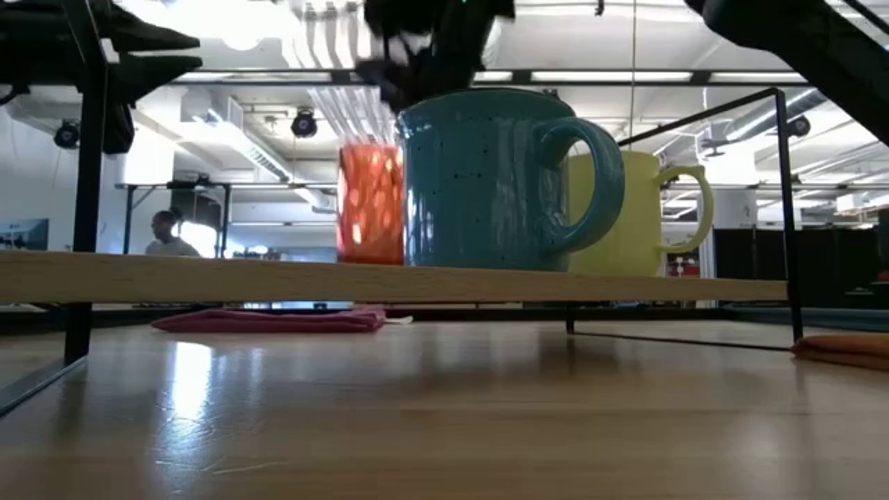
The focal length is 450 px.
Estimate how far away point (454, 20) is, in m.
0.451
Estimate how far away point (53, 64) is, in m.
0.377
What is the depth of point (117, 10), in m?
0.403
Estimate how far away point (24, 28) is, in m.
0.362
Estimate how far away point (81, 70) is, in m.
0.389
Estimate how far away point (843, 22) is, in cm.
38.6
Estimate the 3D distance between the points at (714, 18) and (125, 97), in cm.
57.2
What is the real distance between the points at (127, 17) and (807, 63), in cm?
61.1
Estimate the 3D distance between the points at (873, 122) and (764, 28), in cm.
12.4
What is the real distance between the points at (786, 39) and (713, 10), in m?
0.072
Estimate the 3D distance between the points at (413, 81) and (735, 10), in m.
0.303
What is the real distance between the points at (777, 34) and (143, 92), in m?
0.586
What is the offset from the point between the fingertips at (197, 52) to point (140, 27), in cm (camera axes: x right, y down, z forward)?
-3.3, -0.7, -3.5
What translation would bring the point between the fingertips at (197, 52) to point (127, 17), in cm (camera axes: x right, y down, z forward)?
-4.1, -1.3, -4.1
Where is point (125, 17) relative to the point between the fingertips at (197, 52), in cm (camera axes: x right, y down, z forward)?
-4.2, -1.3, -4.1
